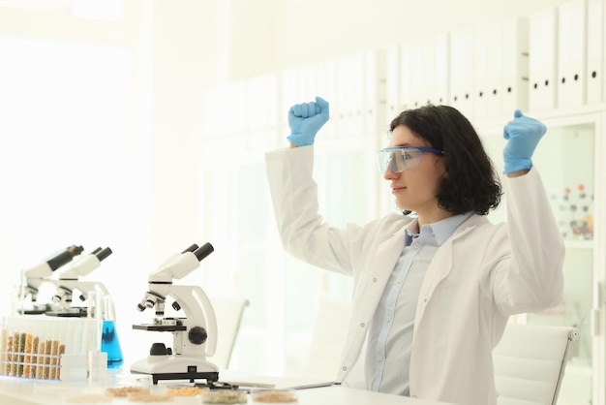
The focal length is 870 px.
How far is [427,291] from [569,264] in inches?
48.3

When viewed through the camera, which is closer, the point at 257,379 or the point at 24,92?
the point at 257,379

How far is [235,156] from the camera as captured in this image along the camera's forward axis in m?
4.76

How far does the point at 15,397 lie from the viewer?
1.84 m

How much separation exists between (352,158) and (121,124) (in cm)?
212

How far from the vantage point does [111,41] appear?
5.44m

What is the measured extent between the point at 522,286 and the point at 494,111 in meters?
1.52

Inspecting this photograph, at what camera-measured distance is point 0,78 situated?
5.25 meters

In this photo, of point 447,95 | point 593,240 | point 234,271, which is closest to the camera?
point 593,240

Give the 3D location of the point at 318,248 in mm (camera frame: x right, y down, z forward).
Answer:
(46, 131, 2469)

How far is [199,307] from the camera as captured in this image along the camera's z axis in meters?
2.17

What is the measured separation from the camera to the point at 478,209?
2.25m

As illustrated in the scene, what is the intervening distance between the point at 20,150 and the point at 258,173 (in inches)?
63.3

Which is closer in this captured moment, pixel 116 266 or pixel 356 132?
pixel 356 132

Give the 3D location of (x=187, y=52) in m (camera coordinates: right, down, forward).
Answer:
(-0.73, -0.94, 5.44)

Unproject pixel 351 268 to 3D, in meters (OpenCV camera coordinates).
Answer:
(0.14, 0.19, 2.49)

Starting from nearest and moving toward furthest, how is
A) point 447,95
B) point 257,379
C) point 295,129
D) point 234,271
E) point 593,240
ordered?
point 257,379 < point 295,129 < point 593,240 < point 447,95 < point 234,271

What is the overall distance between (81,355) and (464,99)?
76.7 inches

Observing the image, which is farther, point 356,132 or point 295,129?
point 356,132

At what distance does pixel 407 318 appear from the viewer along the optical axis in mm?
2148

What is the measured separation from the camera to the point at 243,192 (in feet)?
15.6

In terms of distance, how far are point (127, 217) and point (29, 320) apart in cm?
331

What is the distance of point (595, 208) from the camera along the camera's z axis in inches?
116
